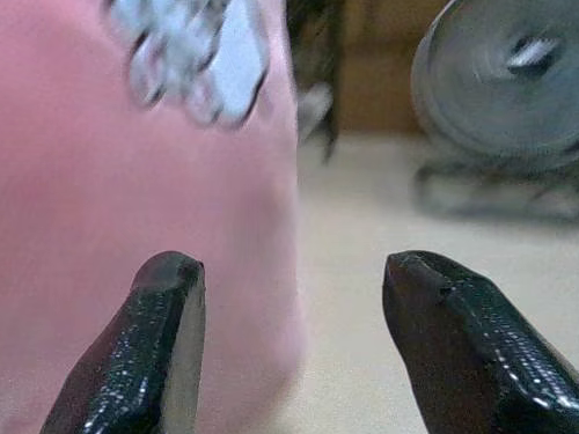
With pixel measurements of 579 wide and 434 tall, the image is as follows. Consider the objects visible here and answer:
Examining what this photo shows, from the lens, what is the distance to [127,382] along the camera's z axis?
2.29 inches

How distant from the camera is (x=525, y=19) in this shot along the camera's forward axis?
3.369 ft

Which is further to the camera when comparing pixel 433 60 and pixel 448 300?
pixel 433 60

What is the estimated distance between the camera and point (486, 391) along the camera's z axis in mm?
63

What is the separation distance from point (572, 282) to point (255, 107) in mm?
841

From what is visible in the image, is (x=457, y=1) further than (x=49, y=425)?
Yes

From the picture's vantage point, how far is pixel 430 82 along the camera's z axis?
42.20 inches

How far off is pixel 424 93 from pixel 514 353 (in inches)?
42.83

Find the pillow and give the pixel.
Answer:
(64, 171)

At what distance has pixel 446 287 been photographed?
0.08 meters

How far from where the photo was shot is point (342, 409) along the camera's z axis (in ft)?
2.29

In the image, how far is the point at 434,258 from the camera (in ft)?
0.30

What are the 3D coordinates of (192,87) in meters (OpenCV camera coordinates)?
(-0.052, -0.070, 0.253)

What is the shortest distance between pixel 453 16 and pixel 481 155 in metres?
0.31

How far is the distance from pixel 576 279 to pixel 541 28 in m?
0.52

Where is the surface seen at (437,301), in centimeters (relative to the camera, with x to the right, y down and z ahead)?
(2.4, 1.4, 7.7)

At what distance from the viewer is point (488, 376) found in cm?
6.3
